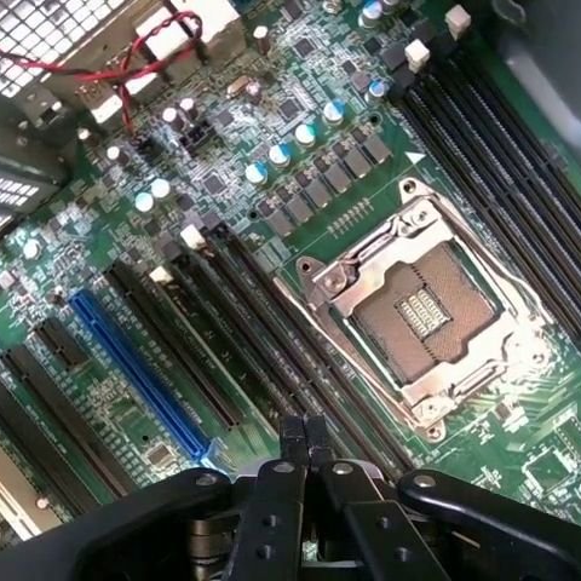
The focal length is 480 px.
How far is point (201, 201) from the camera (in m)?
0.211
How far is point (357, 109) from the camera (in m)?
0.205
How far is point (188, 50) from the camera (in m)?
0.187
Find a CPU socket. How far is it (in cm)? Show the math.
Position in the image: (425, 318)
Edges: (364, 238), (488, 384)
Apparent size = √((488 - 364)² + (384 - 238)²) = 192 px
Actual size ≈ 8.3 cm
Depth = focal length · actual size / apparent size = 480 · 8.3 / 192 = 20.8 cm
